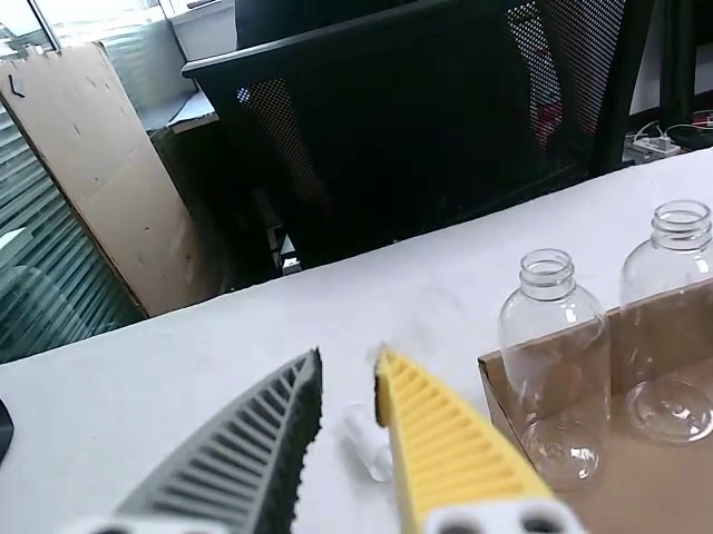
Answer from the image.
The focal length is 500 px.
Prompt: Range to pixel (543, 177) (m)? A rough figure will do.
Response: Roughly 0.65 m.

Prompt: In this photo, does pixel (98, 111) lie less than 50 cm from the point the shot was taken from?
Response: no

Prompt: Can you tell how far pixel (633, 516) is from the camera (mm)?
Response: About 210 mm from the camera.

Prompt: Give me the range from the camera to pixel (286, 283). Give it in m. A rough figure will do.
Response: 0.46 m or so.

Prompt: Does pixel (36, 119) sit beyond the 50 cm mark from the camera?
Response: yes

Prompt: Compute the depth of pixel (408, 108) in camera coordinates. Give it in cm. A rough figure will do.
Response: Its depth is about 54 cm.

